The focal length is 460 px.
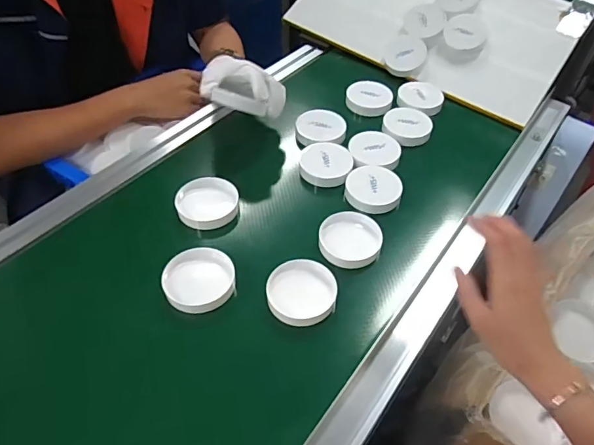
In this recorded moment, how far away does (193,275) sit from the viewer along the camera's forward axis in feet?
1.76

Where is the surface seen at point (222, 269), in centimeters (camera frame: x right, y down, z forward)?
(-8.5, 5.5, 54.0)

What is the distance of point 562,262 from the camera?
517 mm

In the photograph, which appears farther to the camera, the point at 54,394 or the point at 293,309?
the point at 54,394

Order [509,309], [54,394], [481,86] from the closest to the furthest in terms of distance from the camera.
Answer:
[509,309]
[54,394]
[481,86]

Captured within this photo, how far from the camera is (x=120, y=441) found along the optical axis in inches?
24.46

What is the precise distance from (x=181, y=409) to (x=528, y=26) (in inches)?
33.74

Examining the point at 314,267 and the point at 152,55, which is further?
the point at 152,55

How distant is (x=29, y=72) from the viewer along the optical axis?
29.08 inches

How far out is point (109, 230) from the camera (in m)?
0.69

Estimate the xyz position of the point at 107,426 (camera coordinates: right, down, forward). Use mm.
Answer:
(-244, 265, 622)

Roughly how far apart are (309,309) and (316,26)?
2.067 feet

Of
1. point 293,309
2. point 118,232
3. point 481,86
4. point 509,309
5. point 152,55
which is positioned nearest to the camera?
point 509,309

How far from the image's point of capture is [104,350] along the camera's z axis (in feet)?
2.13

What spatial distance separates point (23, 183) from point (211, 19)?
0.47 metres

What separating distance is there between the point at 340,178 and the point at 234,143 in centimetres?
21.3

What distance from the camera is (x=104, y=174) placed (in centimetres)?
70.2

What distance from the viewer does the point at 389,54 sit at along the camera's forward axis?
84.8 centimetres

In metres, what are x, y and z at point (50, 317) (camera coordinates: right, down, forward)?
(-0.319, 0.123, 0.629)

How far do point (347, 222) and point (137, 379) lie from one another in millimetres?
361

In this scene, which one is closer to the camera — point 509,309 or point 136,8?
point 509,309

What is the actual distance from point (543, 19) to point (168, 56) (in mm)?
700

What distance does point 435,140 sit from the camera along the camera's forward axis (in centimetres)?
76.2
